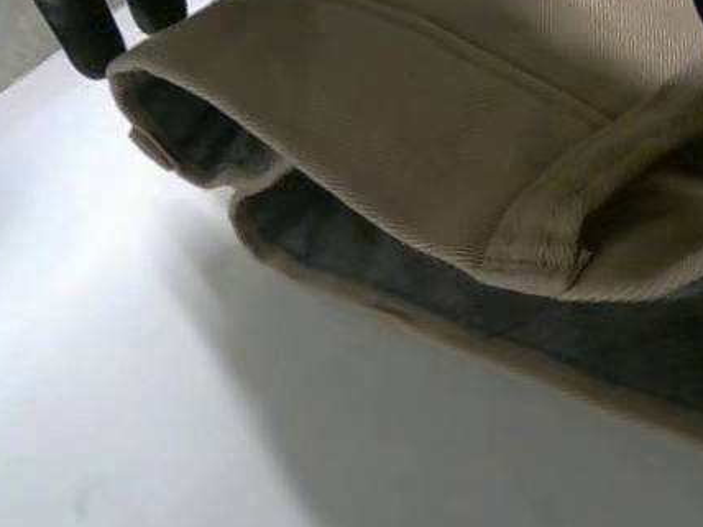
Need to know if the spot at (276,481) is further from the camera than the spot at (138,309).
no
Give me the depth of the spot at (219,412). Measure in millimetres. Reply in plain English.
Depth: 161 mm.
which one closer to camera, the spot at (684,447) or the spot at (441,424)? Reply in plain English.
Looks like the spot at (684,447).
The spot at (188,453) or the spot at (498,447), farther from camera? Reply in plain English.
Looks like the spot at (188,453).
